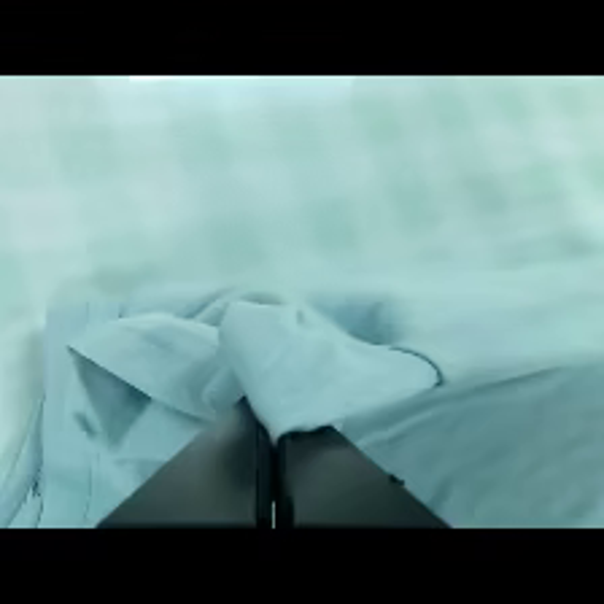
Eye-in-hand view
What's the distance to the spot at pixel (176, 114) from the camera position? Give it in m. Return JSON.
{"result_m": 0.445}

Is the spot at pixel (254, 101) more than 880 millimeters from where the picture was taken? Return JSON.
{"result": false}

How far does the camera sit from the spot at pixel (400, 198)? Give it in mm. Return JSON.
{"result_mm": 493}

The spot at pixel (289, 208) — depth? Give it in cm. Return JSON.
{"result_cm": 45.3}

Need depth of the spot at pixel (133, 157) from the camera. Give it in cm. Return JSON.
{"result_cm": 42.3}

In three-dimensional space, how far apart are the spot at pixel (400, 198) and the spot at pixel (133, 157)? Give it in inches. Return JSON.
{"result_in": 7.9}

